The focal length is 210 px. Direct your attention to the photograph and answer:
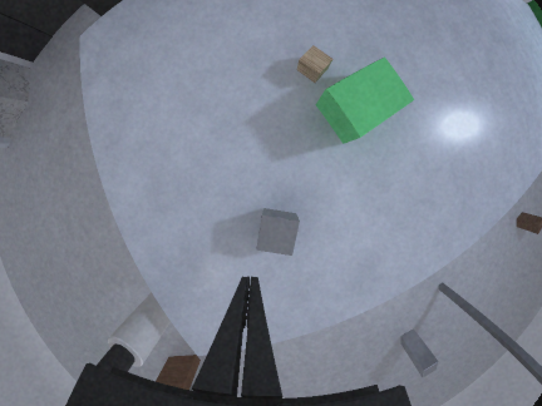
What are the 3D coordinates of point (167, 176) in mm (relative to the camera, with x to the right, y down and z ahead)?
(-129, -34, 239)

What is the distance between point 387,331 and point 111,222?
189.3 centimetres

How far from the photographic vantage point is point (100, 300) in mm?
1098

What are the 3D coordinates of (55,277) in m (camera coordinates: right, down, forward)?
(-1.950, 0.691, 1.101)

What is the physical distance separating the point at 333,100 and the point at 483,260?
6.229 ft

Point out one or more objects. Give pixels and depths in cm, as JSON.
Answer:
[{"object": "cube", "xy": [277, 232], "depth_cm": 20.8}, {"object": "block", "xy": [364, 100], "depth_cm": 17.2}]

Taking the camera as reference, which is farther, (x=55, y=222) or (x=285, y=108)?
(x=55, y=222)

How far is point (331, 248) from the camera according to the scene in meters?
0.250

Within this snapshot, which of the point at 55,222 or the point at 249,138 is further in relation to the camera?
the point at 55,222

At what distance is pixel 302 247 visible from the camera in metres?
0.250

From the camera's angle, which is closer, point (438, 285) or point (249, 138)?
point (249, 138)

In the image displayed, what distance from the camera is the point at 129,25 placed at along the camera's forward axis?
20.0 centimetres

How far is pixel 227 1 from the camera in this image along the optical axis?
0.649 feet

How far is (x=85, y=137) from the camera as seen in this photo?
2.999 feet

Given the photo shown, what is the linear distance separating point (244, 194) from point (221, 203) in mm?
29

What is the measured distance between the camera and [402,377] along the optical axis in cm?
119.7

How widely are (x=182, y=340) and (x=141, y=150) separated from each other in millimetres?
1393

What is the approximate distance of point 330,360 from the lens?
1.125 meters
